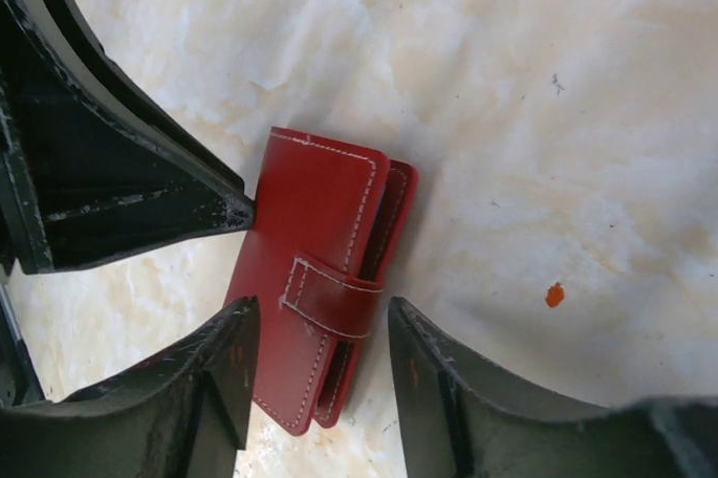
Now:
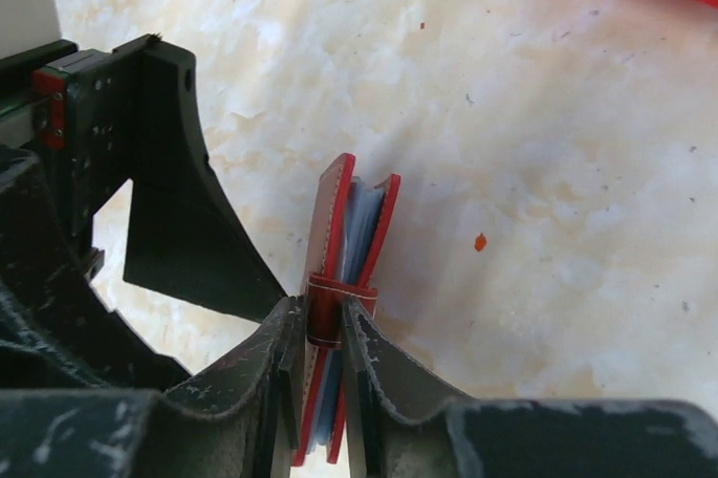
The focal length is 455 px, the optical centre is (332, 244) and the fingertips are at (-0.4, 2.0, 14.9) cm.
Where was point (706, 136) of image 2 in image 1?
out of view
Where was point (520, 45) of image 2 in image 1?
[646, 2]
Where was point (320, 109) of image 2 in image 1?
[352, 84]
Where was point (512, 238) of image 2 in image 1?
[602, 296]
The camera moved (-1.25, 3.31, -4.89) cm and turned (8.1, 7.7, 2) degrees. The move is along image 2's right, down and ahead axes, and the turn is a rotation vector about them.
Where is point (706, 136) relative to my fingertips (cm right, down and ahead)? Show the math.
Same point in image 1: out of view, so can't triangulate
Estimated depth: about 15.3 cm
Right of the camera: about 12.8 cm
Down from the camera: about -3.7 cm
From the fingertips = (right, down, depth) - fingertips = (12.8, -3.7, 15.3) - (-0.4, 2.0, 14.9) = (13.2, -5.7, 0.4) cm
Would the fingertips close on that exact spot? no
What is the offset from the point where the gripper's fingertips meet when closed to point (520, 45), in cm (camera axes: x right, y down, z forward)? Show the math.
Same point in image 1: (646, 2)
Lens distortion: small
Corrected for the turn = (646, 2) rotated by (-8.1, -7.7, -2) degrees = (542, 85)
Parallax in y = 85 - 45 = 40 px
Pixels from centre = 85 - 244 = -159 px
Depth = (focal length * move down - pixels from centre * move ahead) / parallax = (455 * 3.31 - (-159) * (-4.89)) / 40 = (1506.05 - 777.51) / 40 = 728.54 / 40 = 18.2 cm
Right of the camera = (x - centre x) * depth / focal length = (520 - 332) * 18.2 / 455 = 7.5 cm
Down from the camera = (y - centre y) * depth / focal length = (45 - 244) * 18.2 / 455 = -8.0 cm
From the fingertips = (right, down, depth) - fingertips = (7.5, -8.0, 18.2) - (-0.4, 2.0, 14.9) = (7.9, -10.0, 3.3) cm
Would the fingertips close on that exact spot? no
